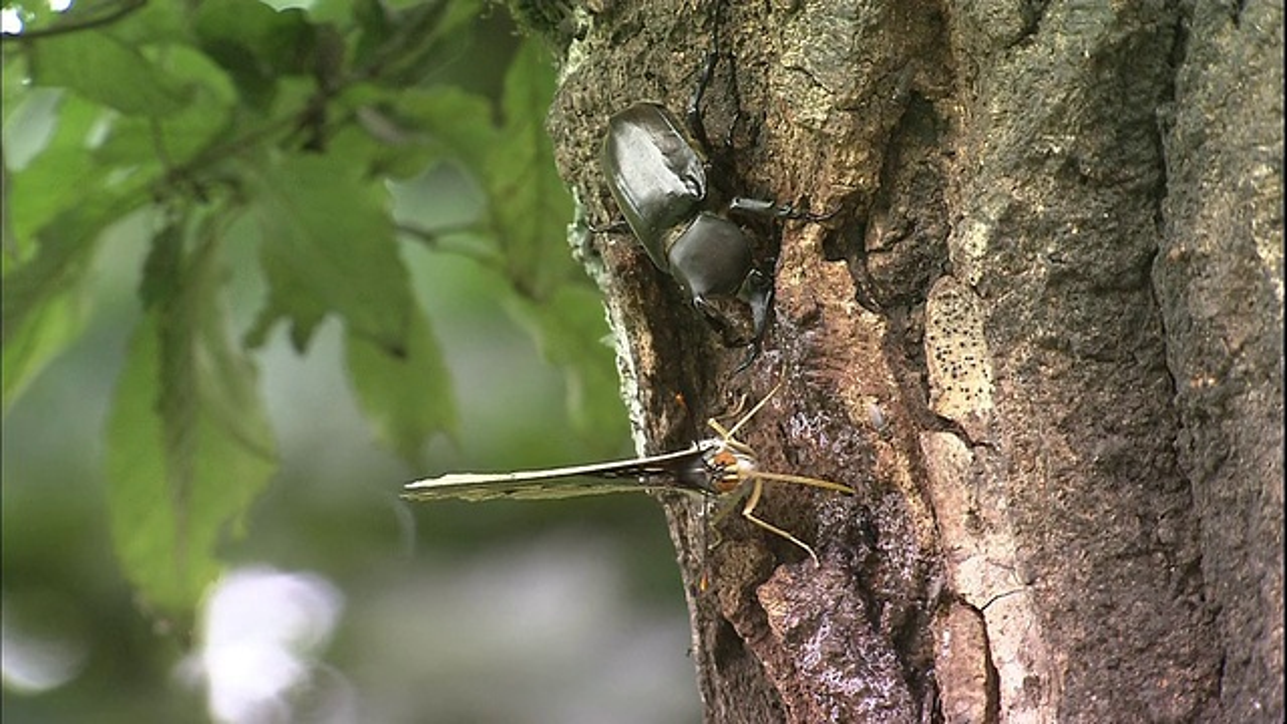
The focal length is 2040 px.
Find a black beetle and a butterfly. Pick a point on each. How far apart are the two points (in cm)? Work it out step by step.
Black beetle: at (688, 210), depth ≈ 38.3 cm
Butterfly: at (640, 473), depth ≈ 34.9 cm
Offset across the image ≈ 4.8 cm
Depth offset = 38.3 − 34.9 = 3.4 cm
Total distance = √(offset across the image² + depth offset²) = √(4.8² + 3.4²) = 5.9 cm
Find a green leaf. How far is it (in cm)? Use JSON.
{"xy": [184, 431], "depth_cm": 51.5}
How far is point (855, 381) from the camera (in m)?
0.34
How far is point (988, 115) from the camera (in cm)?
32.6
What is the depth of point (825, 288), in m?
0.34
